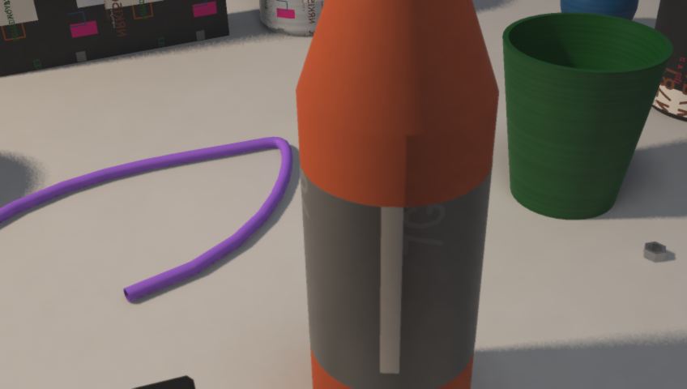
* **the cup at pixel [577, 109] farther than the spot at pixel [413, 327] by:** 5.0 in
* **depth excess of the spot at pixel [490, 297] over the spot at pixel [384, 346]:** 4.5 in
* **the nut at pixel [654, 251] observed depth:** 14.9 in
